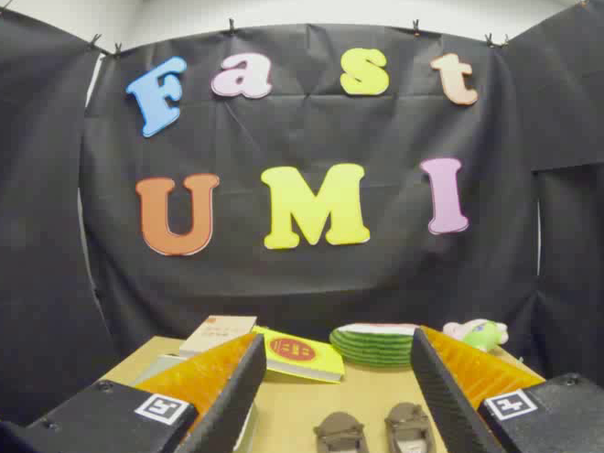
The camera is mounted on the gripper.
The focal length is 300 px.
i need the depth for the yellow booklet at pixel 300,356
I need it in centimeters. Approximately 73.4 centimeters.
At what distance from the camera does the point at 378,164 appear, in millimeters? Around 1042 millimeters.
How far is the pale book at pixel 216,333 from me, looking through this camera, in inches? Somewhere near 31.5 inches.
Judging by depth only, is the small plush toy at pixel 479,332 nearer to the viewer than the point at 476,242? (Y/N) Y
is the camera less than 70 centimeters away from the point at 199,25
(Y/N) N
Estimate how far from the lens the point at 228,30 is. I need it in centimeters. About 108.3 centimeters.
